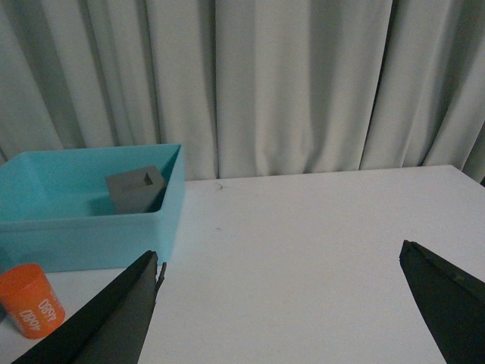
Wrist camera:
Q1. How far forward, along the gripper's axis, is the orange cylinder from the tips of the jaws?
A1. Approx. 0.147 m.

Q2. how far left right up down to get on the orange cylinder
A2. Move 0.246 m to the left and 0.206 m down.

